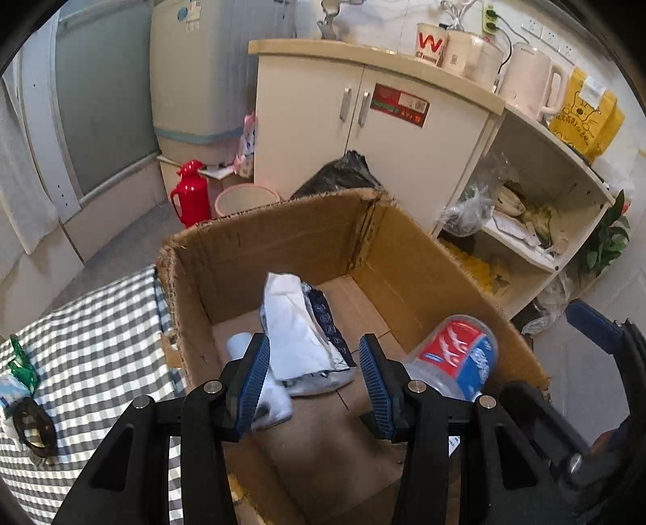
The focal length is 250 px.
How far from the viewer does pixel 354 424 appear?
0.763ft

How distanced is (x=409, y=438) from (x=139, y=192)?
137.3cm

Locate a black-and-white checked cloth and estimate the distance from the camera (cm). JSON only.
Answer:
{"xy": [101, 323], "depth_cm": 20.5}

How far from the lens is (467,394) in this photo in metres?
0.118

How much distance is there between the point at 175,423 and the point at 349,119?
0.729 metres

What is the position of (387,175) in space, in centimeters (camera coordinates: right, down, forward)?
(21.3, -29.1, 65.2)

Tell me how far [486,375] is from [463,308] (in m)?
0.086

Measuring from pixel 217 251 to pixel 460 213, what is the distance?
639mm

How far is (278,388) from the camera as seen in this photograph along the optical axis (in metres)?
0.218

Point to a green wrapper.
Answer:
[20, 364]

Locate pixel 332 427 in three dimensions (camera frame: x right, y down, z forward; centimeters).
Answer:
(2.0, 15.8, 22.7)

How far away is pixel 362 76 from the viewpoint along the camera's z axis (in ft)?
1.579

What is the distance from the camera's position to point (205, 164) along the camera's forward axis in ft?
2.753

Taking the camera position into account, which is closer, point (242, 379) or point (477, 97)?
point (242, 379)

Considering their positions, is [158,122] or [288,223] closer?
[288,223]

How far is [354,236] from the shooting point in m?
0.294

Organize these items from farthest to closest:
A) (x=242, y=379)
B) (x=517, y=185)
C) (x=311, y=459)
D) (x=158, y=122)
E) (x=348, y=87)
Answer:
1. (x=158, y=122)
2. (x=517, y=185)
3. (x=348, y=87)
4. (x=311, y=459)
5. (x=242, y=379)

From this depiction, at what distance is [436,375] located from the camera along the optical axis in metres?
0.123

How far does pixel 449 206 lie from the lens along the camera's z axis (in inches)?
24.08
